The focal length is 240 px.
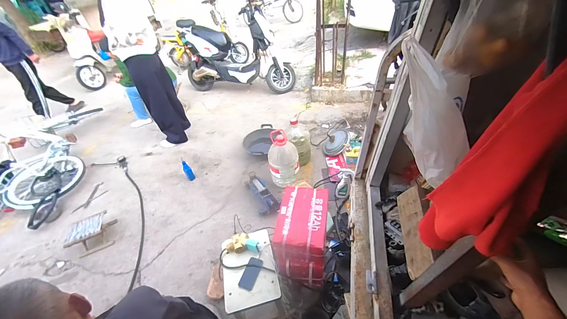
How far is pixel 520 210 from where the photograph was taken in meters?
0.29

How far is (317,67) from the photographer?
2.41 meters

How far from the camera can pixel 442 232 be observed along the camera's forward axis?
359 mm

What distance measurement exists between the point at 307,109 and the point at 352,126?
0.50 metres

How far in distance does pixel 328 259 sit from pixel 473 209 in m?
1.22

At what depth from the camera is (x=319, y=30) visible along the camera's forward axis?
2.10m

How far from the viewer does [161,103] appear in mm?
2051

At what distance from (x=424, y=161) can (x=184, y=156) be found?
2.02 meters

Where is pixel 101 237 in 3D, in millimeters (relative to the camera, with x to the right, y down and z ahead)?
(-1221, 521, 1621)

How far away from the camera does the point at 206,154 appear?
2.20m

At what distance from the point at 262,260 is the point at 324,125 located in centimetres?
151.1

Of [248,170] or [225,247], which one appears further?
[248,170]

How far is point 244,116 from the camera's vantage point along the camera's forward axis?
2.56 metres

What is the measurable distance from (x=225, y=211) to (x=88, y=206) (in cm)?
109.9

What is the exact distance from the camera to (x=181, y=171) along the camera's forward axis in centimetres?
203.2

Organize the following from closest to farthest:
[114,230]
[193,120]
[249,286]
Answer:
[249,286] < [114,230] < [193,120]

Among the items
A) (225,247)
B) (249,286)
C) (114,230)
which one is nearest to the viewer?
(249,286)

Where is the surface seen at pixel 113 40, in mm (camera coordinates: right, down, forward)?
(-1161, -812, 1651)

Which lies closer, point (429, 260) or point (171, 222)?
point (429, 260)

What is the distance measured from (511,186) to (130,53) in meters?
2.13

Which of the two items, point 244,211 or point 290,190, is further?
point 244,211

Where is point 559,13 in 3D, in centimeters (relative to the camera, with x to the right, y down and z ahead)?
(25.6, -13.5, 22.4)

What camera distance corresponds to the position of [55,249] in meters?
1.67
